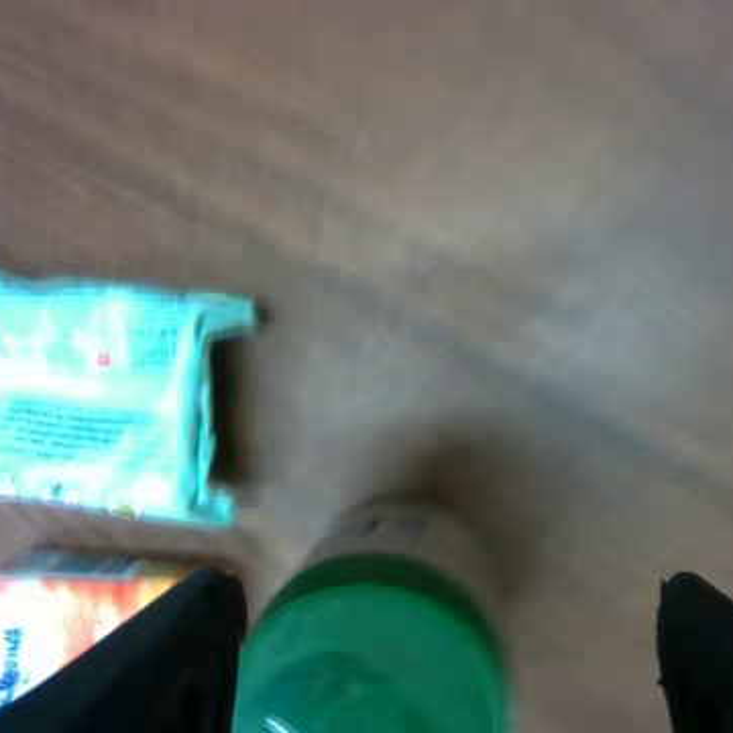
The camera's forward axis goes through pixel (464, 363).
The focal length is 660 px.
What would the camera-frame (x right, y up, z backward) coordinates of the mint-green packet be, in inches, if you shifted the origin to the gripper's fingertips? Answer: (-5.0, 1.1, -4.3)
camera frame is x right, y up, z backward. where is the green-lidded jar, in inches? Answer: (-0.7, -2.2, -4.9)
